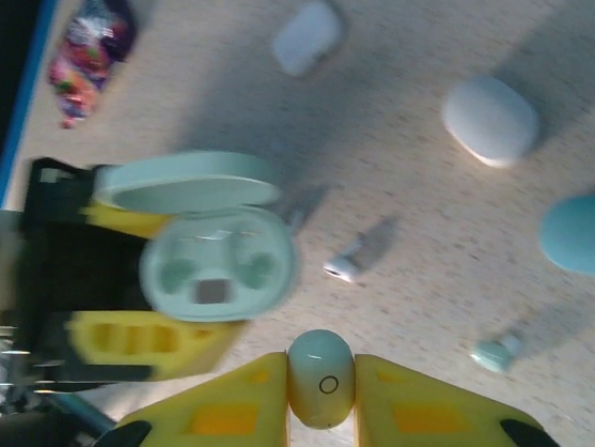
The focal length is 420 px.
Q: Let me know the depth of the pale green earbud at (x=322, y=380). A rough figure will do.
A: about 84 mm
Q: Let me know the depth of the case at (x=219, y=264). A rough figure will do.
A: about 148 mm
Q: Let me know the depth of the white earbud at (x=341, y=268). A rough figure will do.
A: about 290 mm
Q: Let me know the depth of the spot at pixel (x=299, y=117). A rough figure will do.
A: about 345 mm
